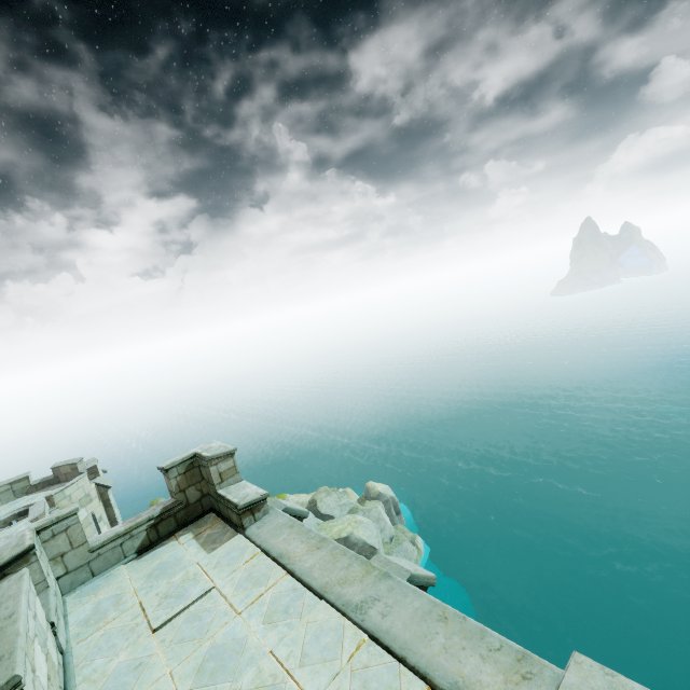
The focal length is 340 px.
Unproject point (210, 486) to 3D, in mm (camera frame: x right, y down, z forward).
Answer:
(-2895, 3058, 7441)

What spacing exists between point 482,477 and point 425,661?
5277 centimetres

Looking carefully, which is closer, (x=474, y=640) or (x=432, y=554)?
(x=474, y=640)

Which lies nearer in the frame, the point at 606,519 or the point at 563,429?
the point at 606,519

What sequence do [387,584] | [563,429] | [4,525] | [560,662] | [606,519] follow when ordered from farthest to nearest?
1. [563,429]
2. [606,519]
3. [560,662]
4. [4,525]
5. [387,584]

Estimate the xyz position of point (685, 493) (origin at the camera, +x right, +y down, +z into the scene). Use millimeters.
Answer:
(43166, 18812, 43781)

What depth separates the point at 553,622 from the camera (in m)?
34.1

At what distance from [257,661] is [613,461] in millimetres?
62022

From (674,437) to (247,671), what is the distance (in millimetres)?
66976

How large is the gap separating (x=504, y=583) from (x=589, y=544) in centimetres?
1255

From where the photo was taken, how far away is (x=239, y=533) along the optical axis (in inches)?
260

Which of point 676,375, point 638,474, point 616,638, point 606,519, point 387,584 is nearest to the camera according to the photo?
point 387,584

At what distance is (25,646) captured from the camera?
3.46 metres

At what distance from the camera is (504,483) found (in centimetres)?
4747

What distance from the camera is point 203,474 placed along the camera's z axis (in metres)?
7.61

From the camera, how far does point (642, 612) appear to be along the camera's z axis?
3672 cm

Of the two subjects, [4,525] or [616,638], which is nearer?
[4,525]

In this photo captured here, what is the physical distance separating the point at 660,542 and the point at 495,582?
70.9 ft

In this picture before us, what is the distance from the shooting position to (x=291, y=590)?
196 inches

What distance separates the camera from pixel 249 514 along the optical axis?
22.0 ft

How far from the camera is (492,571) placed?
3959 cm

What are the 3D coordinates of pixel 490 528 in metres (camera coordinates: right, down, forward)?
(17.68, 22.41, 42.06)

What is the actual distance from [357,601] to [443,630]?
1139 mm
